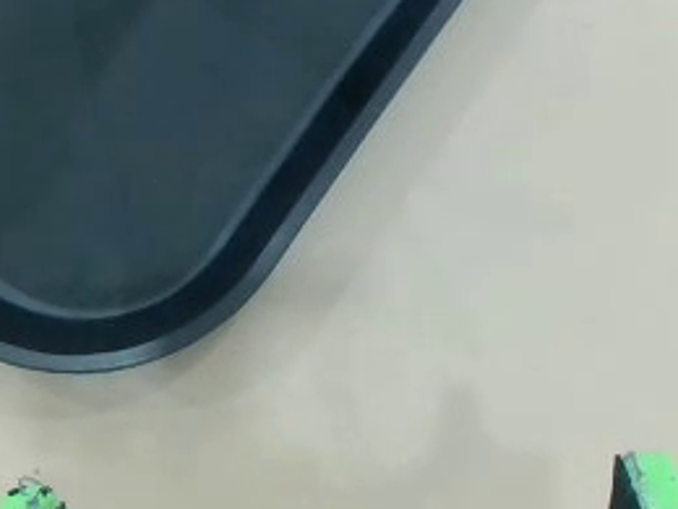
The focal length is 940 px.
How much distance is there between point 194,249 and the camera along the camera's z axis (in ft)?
0.793

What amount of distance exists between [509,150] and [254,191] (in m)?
0.072

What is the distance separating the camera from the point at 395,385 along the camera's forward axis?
249 millimetres

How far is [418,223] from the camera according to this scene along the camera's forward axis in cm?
25.4

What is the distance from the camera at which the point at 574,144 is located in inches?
10.35

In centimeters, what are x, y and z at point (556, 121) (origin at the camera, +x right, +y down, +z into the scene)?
(6.1, -3.8, 26.3)

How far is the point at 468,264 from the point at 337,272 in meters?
0.036

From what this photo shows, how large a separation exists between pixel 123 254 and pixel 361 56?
0.082 m

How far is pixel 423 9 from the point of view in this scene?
25.4 centimetres

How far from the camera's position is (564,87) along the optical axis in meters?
0.264

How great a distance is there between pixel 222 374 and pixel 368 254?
0.050m

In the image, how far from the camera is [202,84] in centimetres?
24.6

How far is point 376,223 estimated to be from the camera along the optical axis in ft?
0.828

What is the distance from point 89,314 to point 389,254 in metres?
0.080

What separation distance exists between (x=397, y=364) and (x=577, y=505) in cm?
6.5

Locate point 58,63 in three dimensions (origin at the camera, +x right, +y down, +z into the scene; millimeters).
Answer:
(-74, -51, 241)

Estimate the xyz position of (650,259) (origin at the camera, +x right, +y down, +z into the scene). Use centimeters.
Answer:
(8.9, 0.1, 26.3)

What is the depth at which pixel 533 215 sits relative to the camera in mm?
259
